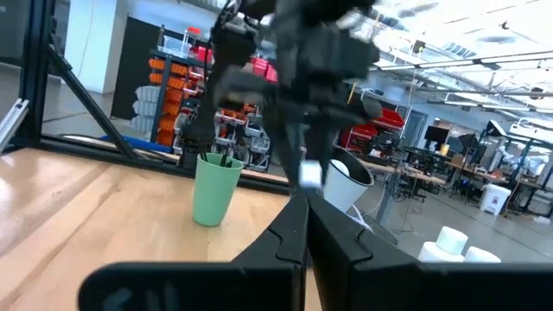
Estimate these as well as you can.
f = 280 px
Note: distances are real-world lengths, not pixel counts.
Input: Straight-line distance, the point at (403, 248) to the point at (139, 63)?
Output: around 3.57 m
Input: I need the actual distance from the point at (398, 233) to the point at (530, 164), not the on-screen one.
Output: around 3.46 m
Input: I want to know how far the point at (439, 34) is from the camera.
Output: around 4.47 m
